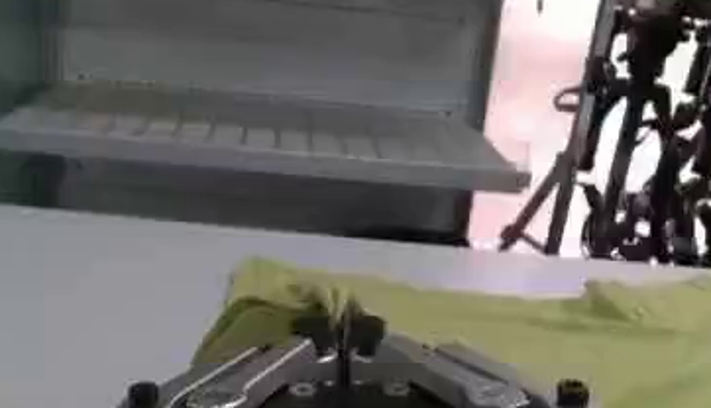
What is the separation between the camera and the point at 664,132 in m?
1.171

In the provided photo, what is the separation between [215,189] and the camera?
4.570 feet

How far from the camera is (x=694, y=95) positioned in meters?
1.104

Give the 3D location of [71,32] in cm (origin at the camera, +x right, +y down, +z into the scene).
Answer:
(-58.9, -35.6, 127.8)

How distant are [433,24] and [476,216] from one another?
461 millimetres

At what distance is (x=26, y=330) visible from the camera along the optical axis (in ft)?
1.290

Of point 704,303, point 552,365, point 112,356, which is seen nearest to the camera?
point 112,356

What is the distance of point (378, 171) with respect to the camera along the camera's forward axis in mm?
1082

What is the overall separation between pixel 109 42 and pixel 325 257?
0.965 m

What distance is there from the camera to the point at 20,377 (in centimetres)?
35.2

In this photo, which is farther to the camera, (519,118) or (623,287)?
(519,118)

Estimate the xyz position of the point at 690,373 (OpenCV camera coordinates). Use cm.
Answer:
(22.3, 11.3, 46.2)

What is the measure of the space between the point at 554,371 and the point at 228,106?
96.7cm

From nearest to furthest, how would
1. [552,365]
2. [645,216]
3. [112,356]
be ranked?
[112,356] < [552,365] < [645,216]

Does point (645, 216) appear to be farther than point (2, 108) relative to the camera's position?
Yes

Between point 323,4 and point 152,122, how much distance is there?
17.64 inches

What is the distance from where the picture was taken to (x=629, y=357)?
0.468 metres

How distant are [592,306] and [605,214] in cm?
77.5

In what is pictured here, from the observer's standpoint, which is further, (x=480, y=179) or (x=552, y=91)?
(x=552, y=91)

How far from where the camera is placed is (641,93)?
4.047 ft

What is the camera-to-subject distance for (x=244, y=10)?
1308mm

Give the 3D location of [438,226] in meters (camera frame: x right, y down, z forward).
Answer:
(0.184, 0.049, 1.492)

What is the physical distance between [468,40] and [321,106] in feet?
1.129
